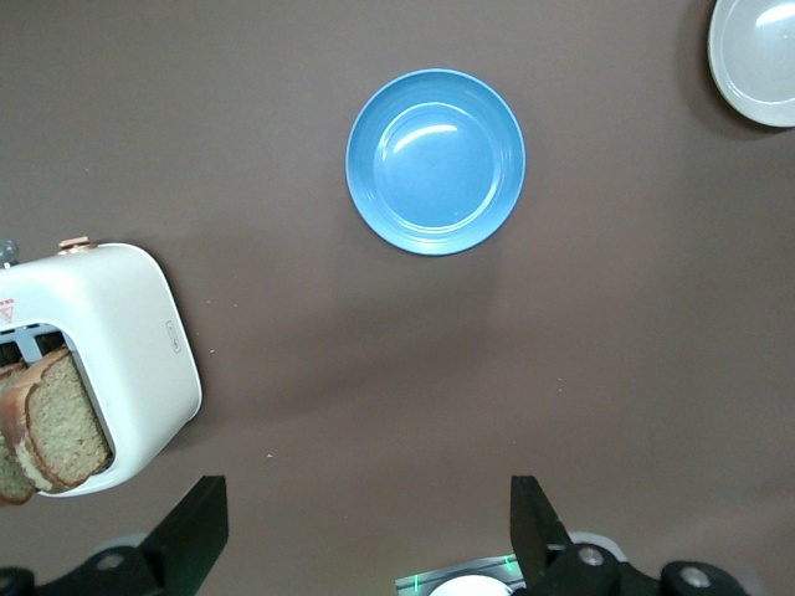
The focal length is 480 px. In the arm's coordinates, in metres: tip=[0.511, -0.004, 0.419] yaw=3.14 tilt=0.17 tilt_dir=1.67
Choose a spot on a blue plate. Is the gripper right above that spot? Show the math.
Blue plate: pixel (435, 164)
Going straight down, the gripper lands at: (386, 263)
Error right in the image ≈ 0.060 m
Error up in the image ≈ 0.113 m
Image right, in the arm's axes = (cos(yaw), sin(yaw)) = (cos(3.14), sin(3.14)) = (-1.000, 0.002)
Image up, in the arm's axes = (-sin(yaw), cos(yaw)) = (-0.002, -1.000)
Move = error right · image right + error up · image up = 0.060 · (-1.000, 0.002) + 0.113 · (-0.002, -1.000) = (-0.060, -0.113) m
Goal = tip + move = (0.511, -0.004) + (-0.060, -0.113) = (0.451, -0.117) m
Distance to move = √((-0.060)² + (-0.113)²) = 0.128 m
Lined up (within 0.02 m)? 0.128 ≥ 0.02, so no
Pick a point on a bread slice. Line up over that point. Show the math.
Bread slice: pixel (51, 428)
Going straight down, the gripper lands at: (386, 263)
Error right in the image ≈ -0.273 m
Error up in the image ≈ -0.090 m
Image right, in the arm's axes = (cos(yaw), sin(yaw)) = (cos(3.14), sin(3.14)) = (-1.000, 0.002)
Image up, in the arm's axes = (-sin(yaw), cos(yaw)) = (-0.002, -1.000)
Move = error right · image right + error up · image up = -0.273 · (-1.000, 0.002) + (-0.090) · (-0.002, -1.000) = (0.273, 0.089) m
Goal = tip + move = (0.511, -0.004) + (0.273, 0.089) = (0.784, 0.085) m
Distance to move = √(0.273² + 0.089²) = 0.287 m
Lined up before moving (within 0.02 m)? 0.287 ≥ 0.02, so no
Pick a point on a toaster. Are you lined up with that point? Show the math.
Toaster: pixel (97, 298)
Going straight down, the gripper lands at: (386, 263)
Error right in the image ≈ -0.263 m
Error up in the image ≈ 0.000 m
Image right, in the arm's axes = (cos(yaw), sin(yaw)) = (cos(3.14), sin(3.14)) = (-1.000, 0.002)
Image up, in the arm's axes = (-sin(yaw), cos(yaw)) = (-0.002, -1.000)
Move = error right · image right + error up · image up = -0.263 · (-1.000, 0.002) + 0.000 · (-0.002, -1.000) = (0.263, -0.001) m
Goal = tip + move = (0.511, -0.004) + (0.263, -0.001) = (0.774, -0.005) m
Distance to move = √(0.263² + (-0.001)²) = 0.263 m
Lined up (within 0.02 m)? 0.263 ≥ 0.02, so no
